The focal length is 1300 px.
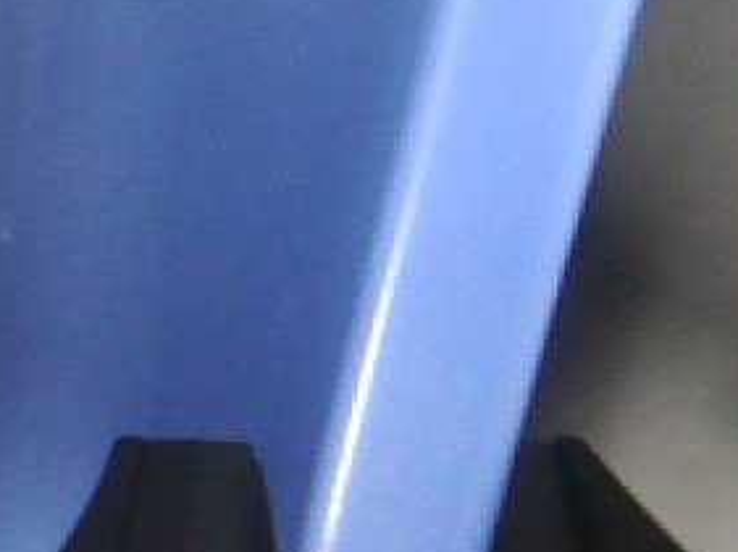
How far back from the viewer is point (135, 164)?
0.149m

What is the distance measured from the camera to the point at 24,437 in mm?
153

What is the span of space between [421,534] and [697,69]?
7.6cm

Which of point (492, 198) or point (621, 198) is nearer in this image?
point (492, 198)

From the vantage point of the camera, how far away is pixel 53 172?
150mm

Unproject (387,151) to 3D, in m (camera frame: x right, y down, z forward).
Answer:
(0.002, -0.014, 0.147)

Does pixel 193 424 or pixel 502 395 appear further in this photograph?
pixel 193 424

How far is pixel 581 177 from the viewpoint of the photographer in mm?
94

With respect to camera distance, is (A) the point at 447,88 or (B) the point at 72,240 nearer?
(A) the point at 447,88

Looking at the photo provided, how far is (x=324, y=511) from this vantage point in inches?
3.76

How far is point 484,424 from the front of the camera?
94mm

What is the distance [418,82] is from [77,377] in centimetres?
7.1

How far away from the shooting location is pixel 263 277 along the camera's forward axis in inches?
5.93

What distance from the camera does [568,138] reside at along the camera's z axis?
0.092 m

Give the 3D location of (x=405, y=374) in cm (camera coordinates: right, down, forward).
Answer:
(0.3, 0.7, 9.5)

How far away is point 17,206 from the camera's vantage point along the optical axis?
0.494ft

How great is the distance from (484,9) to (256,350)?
0.071 meters

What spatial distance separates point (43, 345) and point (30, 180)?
20mm

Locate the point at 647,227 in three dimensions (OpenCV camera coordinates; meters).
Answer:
(0.033, -0.006, 0.151)

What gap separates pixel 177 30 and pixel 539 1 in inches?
2.58
